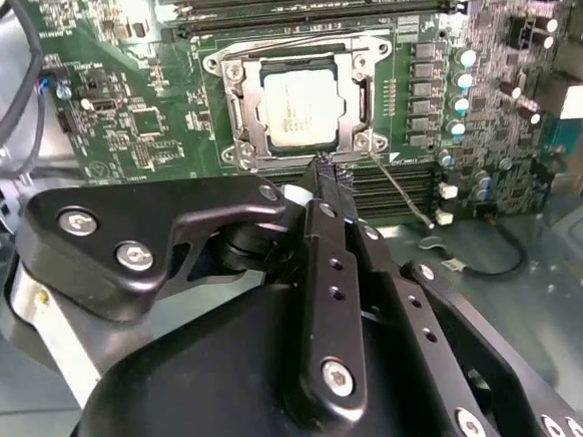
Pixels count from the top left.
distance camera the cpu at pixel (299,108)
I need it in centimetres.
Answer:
22.3
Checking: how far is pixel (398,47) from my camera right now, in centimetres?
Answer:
21.3
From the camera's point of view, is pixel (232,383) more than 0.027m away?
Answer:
yes
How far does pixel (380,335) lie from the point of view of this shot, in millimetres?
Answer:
87
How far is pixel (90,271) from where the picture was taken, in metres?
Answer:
0.065
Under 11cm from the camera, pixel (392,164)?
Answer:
no
